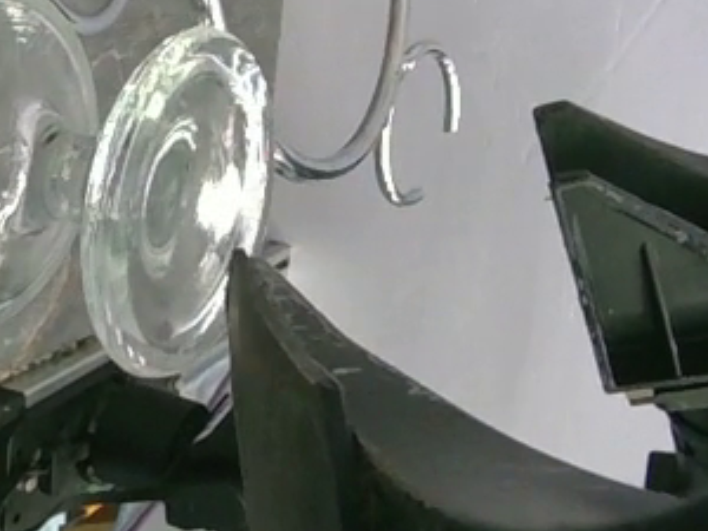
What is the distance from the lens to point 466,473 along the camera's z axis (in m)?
0.078

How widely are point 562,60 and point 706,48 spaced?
9.3 centimetres

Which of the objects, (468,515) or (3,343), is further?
(3,343)

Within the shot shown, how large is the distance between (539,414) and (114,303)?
2.473 ft

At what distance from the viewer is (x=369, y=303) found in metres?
0.893

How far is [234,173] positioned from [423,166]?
2.246 feet

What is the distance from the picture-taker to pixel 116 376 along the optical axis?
62.2 centimetres

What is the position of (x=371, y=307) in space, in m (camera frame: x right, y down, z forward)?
(0.011, 0.034, 0.894)

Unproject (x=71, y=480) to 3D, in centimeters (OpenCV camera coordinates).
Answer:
(-16.3, 12.5, 58.7)

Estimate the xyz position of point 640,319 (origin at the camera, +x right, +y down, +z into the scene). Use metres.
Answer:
(0.095, 0.017, 0.387)

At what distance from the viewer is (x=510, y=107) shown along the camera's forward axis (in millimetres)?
816

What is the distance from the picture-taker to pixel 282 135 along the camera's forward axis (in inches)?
32.60

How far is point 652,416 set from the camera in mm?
845

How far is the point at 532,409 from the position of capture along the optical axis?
2.863ft

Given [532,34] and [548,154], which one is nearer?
[548,154]

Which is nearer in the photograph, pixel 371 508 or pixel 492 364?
pixel 371 508

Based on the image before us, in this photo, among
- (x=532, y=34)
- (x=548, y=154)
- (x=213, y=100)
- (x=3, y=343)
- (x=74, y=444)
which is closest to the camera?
(x=213, y=100)

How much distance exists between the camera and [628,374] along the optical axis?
1.298 feet

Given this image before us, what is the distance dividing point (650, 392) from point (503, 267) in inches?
17.66

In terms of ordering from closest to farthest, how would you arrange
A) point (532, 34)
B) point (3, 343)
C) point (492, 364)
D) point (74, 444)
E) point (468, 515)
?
1. point (468, 515)
2. point (3, 343)
3. point (74, 444)
4. point (532, 34)
5. point (492, 364)

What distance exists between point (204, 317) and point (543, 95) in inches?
26.26

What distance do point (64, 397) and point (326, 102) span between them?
38.1cm

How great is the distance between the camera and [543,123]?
1.277 ft
